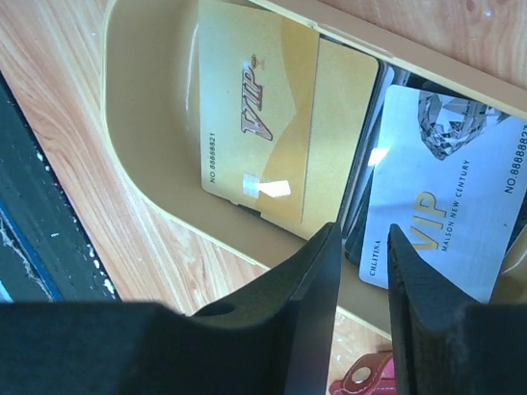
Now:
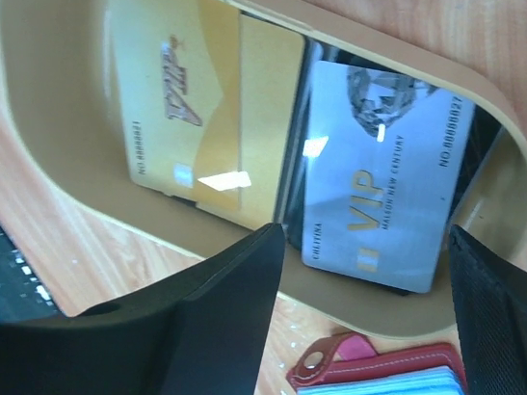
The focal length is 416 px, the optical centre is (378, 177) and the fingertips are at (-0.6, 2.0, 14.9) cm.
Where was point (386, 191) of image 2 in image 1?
[448, 214]
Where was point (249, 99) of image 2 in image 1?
[320, 118]
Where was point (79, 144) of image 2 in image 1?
[158, 151]
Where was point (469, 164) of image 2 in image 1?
out of view
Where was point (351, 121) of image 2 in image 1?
[419, 144]
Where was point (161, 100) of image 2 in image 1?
[237, 115]
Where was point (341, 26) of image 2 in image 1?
[415, 52]
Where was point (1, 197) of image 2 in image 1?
[82, 195]
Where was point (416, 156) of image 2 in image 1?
[481, 181]
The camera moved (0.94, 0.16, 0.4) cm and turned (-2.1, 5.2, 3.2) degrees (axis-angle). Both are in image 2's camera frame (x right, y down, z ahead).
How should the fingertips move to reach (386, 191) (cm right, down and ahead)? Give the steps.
In image 1: (448, 214)
Lens distortion: small
Corrected for the turn = (448, 214) rotated by (2.1, -5.2, -3.2) degrees = (411, 195)
Shift in x = 411 - 386 = 25 px
Pixels from centre = 411 - 378 = 33 px
Depth = (focal length * move right - pixels from centre * move ahead) / shift = (416 * 0.94 - 33 * 0.4) / 25 = (391.04 - 13.2) / 25 = 377.84 / 25 = 15.1 cm
Right of the camera = (x - centre x) * depth / focal length = (386 - 378) * 15.1 / 416 = 0.3 cm
Down from the camera = (y - centre y) * depth / focal length = (191 - 177) * 15.1 / 416 = 0.5 cm
Offset = (right, down, depth) - fingertips = (0.3, 0.5, 15.1) - (-0.6, 2.0, 14.9) = (0.9, -1.5, 0.2) cm
Between the fingers? maybe
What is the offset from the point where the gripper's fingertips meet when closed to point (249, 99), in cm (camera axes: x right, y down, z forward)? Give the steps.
In image 1: (320, 118)
Lens distortion: small
Corrected for the turn = (320, 118) rotated by (2.1, -5.2, -3.2) degrees = (277, 106)
Shift in x = 277 - 249 = 28 px
Pixels from centre = 277 - 378 = -101 px
Depth = (focal length * move right - pixels from centre * move ahead) / shift = (416 * 0.94 - (-101) * 0.4) / 28 = (391.04 - (-40.4)) / 28 = 431.44 / 28 = 15.4 cm
Right of the camera = (x - centre x) * depth / focal length = (249 - 378) * 15.4 / 416 = -4.8 cm
Down from the camera = (y - centre y) * depth / focal length = (99 - 177) * 15.4 / 416 = -2.9 cm
Offset = (right, down, depth) - fingertips = (-4.8, -2.9, 15.4) - (-0.6, 2.0, 14.9) = (-4.2, -4.9, 0.5) cm
Between the fingers? no
